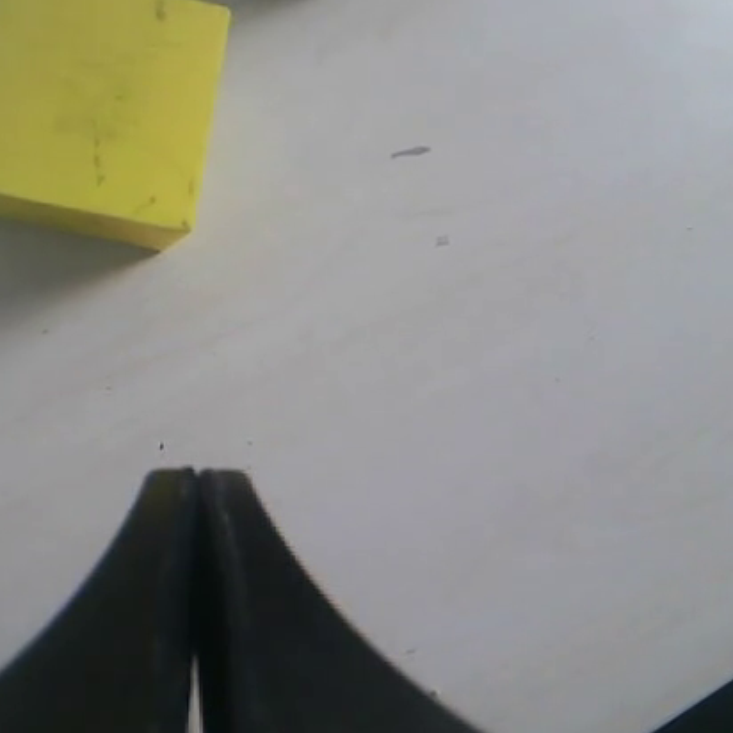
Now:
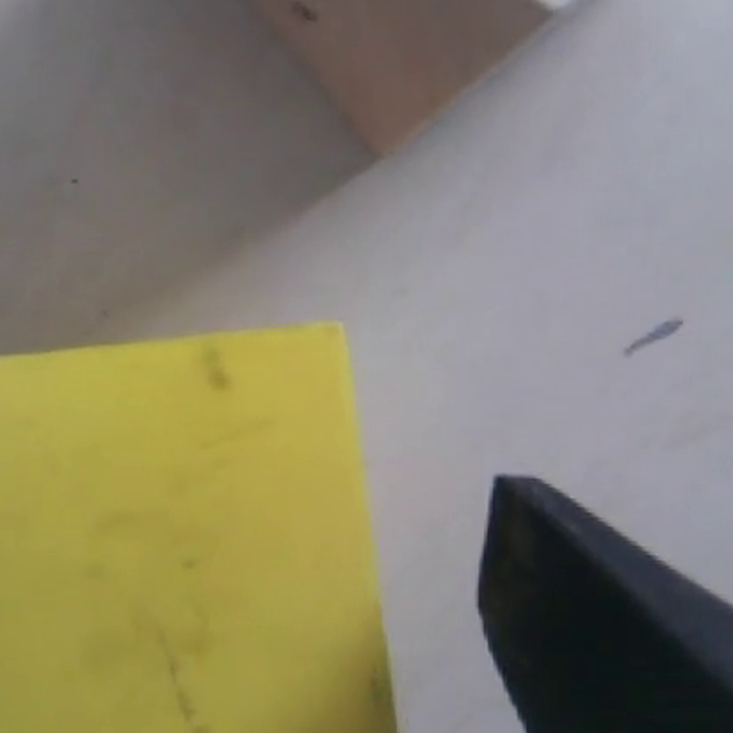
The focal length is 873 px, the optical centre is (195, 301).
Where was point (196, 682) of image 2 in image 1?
[105, 153]
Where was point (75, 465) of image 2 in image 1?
[76, 32]
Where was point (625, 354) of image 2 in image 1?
[391, 158]
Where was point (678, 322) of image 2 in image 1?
[427, 150]
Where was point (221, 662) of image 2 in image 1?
[120, 148]
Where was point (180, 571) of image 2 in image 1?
[113, 99]
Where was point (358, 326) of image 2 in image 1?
[244, 89]
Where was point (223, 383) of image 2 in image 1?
[162, 18]
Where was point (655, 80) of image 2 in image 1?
[458, 8]
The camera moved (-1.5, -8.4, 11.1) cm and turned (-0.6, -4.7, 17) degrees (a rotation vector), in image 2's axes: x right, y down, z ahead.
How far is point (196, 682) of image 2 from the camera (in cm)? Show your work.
Match in image 1: (105, 153)
Lens distortion: small
With the camera's turn undone = (105, 153) rotated by (0.6, 4.7, -17) degrees = (135, 167)
Shift in y = 167 - 682 = -515 px
Pixels from centre = 167 - 301 = -134 px
Depth = (focal length * move down - pixels from centre * move ahead) / shift = (873 * (-8.4) - (-134) * 11.1) / (-515) = (-7333.2 - (-1487.4)) / (-515) = -5845.8 / (-515) = 11.4 cm
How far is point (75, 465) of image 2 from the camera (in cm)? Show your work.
Match in image 1: (76, 32)
Lens distortion: small
With the camera's turn undone = (76, 32) rotated by (0.6, 4.7, -17) degrees = (73, 61)
Shift in y = 61 - 465 = -404 px
Pixels from centre = 61 - 301 = -240 px
Depth = (focal length * move down - pixels from centre * move ahead) / shift = (873 * (-8.4) - (-240) * 11.1) / (-404) = (-7333.2 - (-2664)) / (-404) = -4669.2 / (-404) = 11.6 cm
